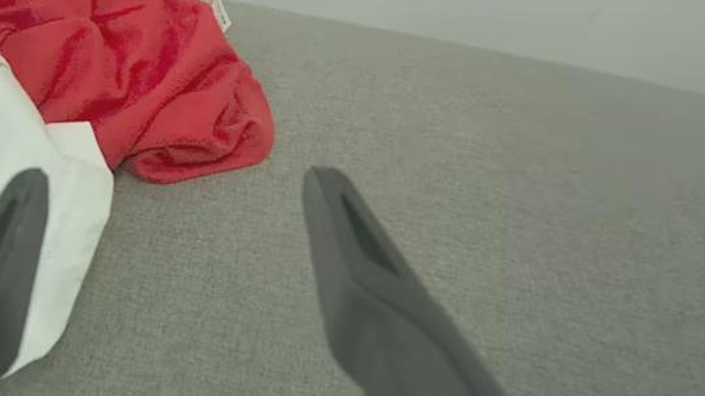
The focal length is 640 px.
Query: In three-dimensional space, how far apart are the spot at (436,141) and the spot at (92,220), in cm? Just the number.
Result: 20.3
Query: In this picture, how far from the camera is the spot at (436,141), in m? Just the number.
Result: 0.349
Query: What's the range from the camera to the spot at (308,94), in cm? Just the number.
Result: 36.0
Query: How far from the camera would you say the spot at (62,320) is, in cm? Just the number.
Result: 18.5
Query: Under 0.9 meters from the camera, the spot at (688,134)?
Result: Yes
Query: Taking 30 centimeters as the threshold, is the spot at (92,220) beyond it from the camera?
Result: No
